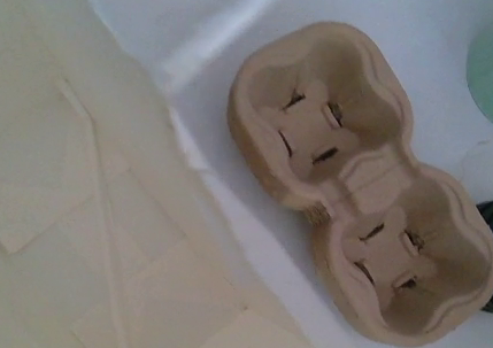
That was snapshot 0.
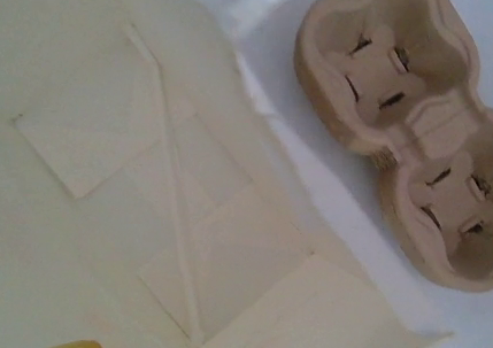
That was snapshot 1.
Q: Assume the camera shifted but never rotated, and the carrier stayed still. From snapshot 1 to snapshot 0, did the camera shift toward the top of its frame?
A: Yes
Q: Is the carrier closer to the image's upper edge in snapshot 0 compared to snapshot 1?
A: No
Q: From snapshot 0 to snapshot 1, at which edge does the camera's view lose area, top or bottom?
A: Top
